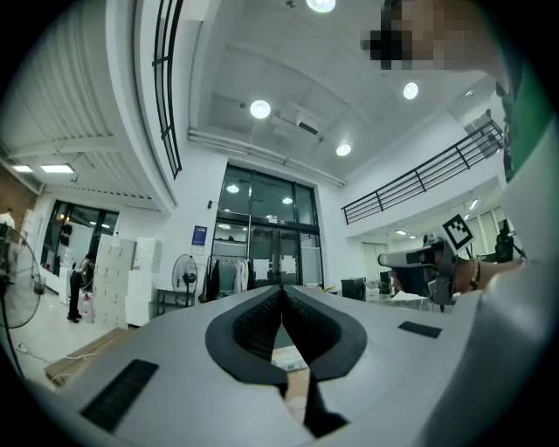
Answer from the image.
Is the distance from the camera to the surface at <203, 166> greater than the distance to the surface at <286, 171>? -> No.
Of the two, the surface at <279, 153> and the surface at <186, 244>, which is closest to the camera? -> The surface at <186, 244>.
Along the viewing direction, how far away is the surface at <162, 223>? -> 2.57 metres.
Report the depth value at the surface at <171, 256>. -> 2.49 metres.
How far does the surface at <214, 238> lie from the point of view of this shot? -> 3.40 metres.
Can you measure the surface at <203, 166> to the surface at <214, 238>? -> 2.27 metres.
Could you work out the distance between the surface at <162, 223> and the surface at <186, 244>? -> 0.81 metres.
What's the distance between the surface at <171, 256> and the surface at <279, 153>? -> 5.26 metres.
